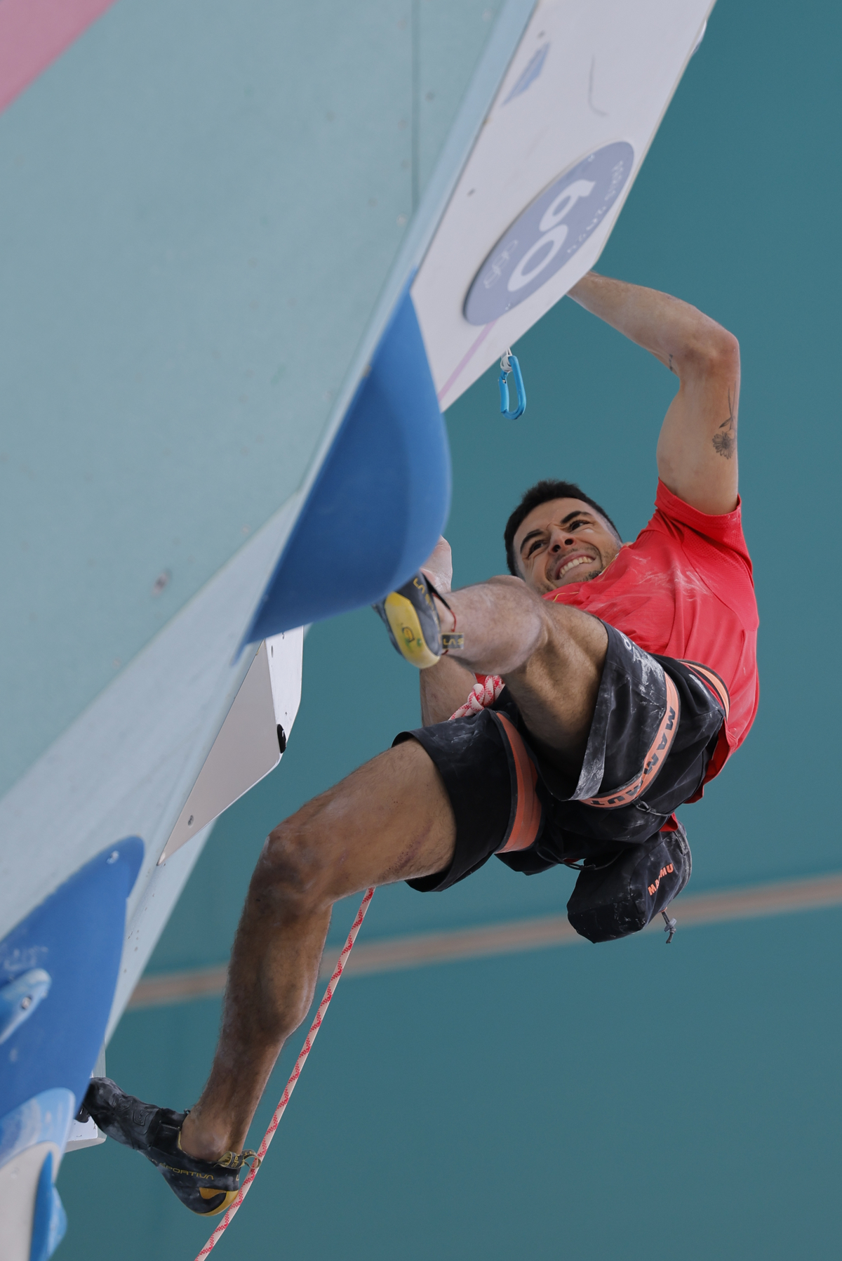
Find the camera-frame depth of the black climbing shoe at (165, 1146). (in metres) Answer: 2.23 meters
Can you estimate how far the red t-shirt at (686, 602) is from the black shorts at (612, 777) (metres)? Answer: 0.45 meters
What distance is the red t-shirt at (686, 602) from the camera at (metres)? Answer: 2.50 meters
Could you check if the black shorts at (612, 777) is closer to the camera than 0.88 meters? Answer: No
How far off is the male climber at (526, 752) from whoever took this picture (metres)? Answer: 2.36 meters
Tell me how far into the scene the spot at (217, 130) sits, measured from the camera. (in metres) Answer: 1.44 meters
